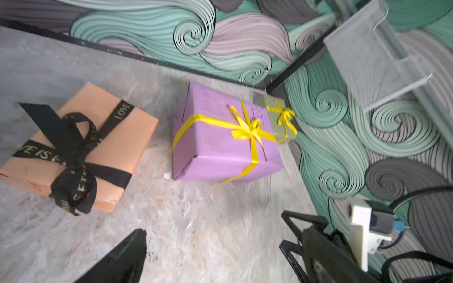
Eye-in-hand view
### Sweeping sideways from the photo's centre, which direction gets you to the black ribbon @ (74, 186) before you hit the edge, left or right?
a: right
b: left
b

### Someone sees this photo directly on a screen. Which half, left or right, should they look at to find the black ribbon @ (74, 186)?
a: left
b: right
a

